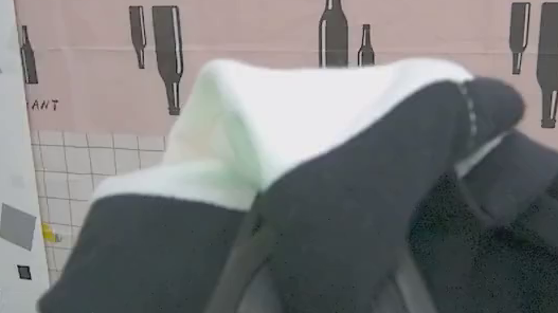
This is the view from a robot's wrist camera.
**What's the depth to the spot at pixel (525, 80) (inches)?**
28.9 inches

**how far is the spot at pixel (525, 80) from the spot at pixel (121, 80) in real life
(in inches)**
25.4 inches

**Does the spot at pixel (30, 130) lie farther from the camera than the spot at pixel (169, 3)?**
Yes

**camera to the spot at pixel (121, 80) distance pls
(in inches)**
35.0 inches

